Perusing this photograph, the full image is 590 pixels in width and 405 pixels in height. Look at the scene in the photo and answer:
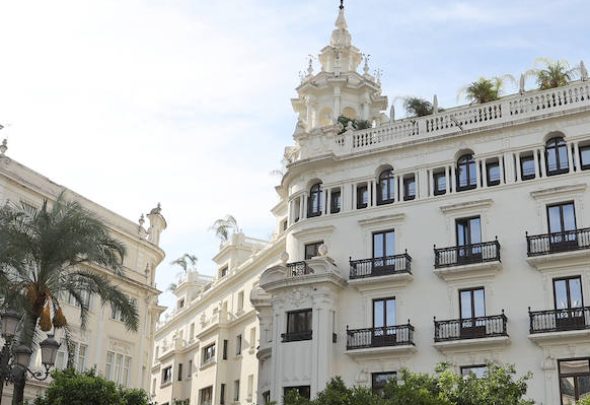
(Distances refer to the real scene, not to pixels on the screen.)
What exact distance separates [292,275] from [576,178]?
1311cm

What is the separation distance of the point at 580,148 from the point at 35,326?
23.3 meters

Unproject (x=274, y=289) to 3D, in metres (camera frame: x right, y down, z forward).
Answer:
(-0.96, 4.13, 33.22)

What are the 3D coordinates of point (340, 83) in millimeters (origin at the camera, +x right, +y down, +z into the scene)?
(2480, -6361, 39590)

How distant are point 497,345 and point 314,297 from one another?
27.2ft

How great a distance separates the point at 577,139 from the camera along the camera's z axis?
30.9 metres

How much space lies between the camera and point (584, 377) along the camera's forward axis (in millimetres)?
26925

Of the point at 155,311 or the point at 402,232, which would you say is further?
the point at 155,311

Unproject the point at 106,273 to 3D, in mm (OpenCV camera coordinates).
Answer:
(-11576, 4450, 44050)

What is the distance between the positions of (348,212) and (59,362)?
67.2 feet

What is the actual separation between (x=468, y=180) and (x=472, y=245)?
3.52 m

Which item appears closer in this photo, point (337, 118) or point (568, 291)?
point (568, 291)

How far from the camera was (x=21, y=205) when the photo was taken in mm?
38326

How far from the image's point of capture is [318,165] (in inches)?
1419

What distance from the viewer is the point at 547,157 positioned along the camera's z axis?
31416 mm

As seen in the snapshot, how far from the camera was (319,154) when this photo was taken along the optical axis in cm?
3602

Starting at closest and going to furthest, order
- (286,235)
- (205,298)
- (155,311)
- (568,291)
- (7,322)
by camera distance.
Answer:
1. (7,322)
2. (568,291)
3. (286,235)
4. (155,311)
5. (205,298)

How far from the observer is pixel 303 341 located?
3157 centimetres

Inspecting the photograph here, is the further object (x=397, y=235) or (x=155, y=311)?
(x=155, y=311)

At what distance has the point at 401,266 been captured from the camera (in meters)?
31.6

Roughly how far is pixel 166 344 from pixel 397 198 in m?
41.6

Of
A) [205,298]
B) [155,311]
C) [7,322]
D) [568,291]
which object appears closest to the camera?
[7,322]

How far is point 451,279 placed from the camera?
1208 inches
